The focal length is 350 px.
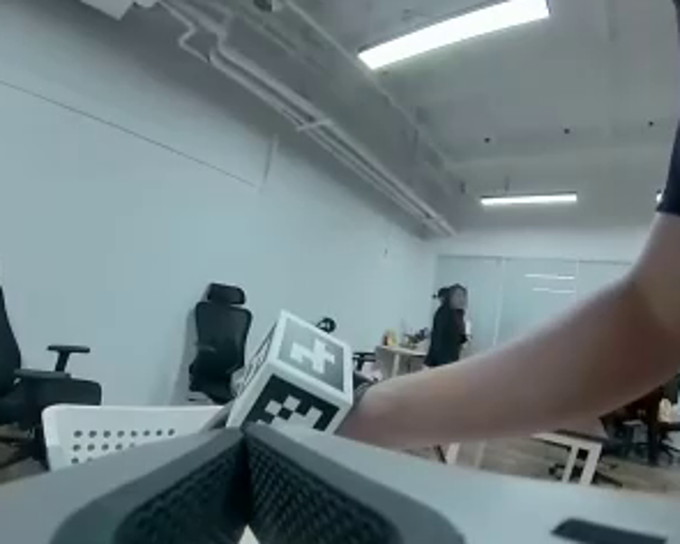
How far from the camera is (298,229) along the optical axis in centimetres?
359.0

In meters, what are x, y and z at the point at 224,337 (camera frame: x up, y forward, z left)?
(-0.547, 2.690, 0.915)

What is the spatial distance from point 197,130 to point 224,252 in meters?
1.077

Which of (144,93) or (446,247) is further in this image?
(446,247)

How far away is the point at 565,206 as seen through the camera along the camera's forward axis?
5.103 metres

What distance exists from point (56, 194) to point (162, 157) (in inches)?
33.94

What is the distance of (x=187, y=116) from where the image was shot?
2472 millimetres

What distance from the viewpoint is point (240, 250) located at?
9.872ft

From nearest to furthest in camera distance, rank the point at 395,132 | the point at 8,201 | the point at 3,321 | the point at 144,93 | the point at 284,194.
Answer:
1. the point at 3,321
2. the point at 8,201
3. the point at 144,93
4. the point at 284,194
5. the point at 395,132

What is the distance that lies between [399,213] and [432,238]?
1.082m

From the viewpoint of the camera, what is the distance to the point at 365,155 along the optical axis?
3.494 meters

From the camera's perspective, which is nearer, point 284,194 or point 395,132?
point 284,194

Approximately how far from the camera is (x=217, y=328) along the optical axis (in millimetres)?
2665

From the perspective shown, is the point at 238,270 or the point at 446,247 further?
the point at 446,247

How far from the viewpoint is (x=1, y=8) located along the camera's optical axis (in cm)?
118.7

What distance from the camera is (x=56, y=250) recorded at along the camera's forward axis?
1.756 meters

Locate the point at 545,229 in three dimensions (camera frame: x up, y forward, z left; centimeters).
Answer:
(60.8, 521.8, -314.7)

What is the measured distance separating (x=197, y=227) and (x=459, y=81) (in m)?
3.142

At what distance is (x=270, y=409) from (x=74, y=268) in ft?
7.770

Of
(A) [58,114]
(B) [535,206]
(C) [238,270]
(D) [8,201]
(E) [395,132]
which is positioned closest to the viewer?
(D) [8,201]

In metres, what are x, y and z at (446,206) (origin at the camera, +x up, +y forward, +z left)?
(1.084, 5.942, -1.805)

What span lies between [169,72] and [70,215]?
55.76 inches

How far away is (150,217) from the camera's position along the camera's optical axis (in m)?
2.299
